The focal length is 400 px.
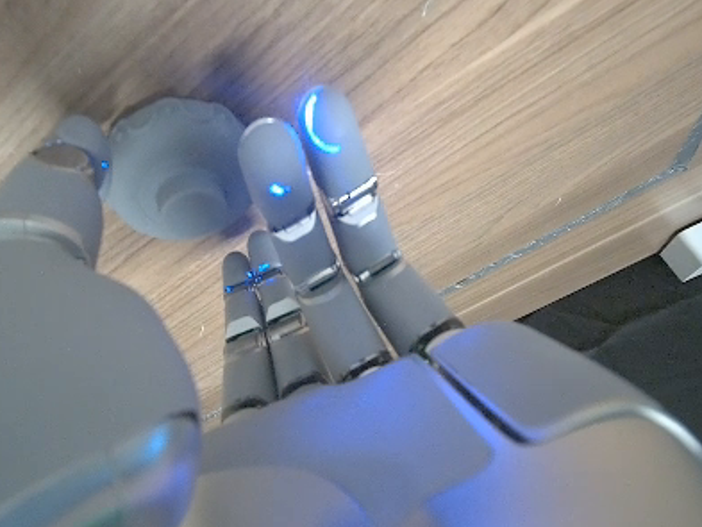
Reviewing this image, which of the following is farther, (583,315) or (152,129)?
(583,315)

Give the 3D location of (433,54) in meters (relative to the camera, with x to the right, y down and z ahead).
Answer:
(0.030, -0.074, 0.167)

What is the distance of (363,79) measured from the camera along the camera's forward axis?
0.162 m

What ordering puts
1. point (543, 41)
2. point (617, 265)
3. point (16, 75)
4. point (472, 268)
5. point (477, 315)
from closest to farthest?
point (16, 75) → point (543, 41) → point (472, 268) → point (477, 315) → point (617, 265)

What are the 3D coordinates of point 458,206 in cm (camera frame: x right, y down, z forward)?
(6.7, -3.3, 27.5)

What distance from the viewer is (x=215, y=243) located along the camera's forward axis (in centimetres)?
20.2

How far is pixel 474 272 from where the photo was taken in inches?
15.19

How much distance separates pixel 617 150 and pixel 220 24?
0.278 metres

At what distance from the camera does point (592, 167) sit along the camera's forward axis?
0.303 m

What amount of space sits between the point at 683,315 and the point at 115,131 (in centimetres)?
66.0

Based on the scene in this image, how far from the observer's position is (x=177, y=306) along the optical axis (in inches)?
9.26

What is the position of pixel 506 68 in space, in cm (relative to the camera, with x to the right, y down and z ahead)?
(6.5, -7.7, 19.1)

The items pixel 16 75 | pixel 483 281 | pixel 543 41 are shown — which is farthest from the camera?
pixel 483 281

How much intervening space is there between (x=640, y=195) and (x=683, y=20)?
0.668 feet

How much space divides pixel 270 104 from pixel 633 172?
30.2 centimetres

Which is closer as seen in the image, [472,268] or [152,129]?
[152,129]

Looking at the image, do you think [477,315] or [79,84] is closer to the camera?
[79,84]

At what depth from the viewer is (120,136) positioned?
12.3cm

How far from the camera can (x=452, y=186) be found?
25.2 cm

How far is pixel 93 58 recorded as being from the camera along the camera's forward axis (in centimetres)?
11.3

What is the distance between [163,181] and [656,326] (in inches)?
24.84

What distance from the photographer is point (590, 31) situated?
0.641ft

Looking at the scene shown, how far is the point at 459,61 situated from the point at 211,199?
0.371 feet
